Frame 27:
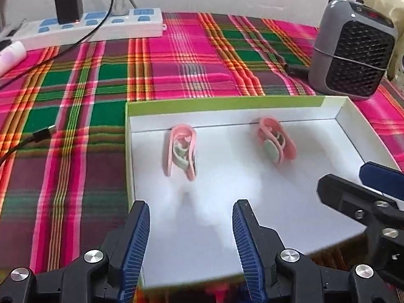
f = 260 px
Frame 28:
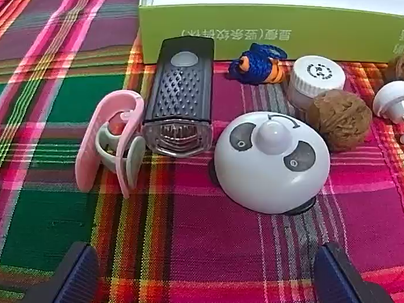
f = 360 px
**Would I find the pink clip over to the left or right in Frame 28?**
Left.

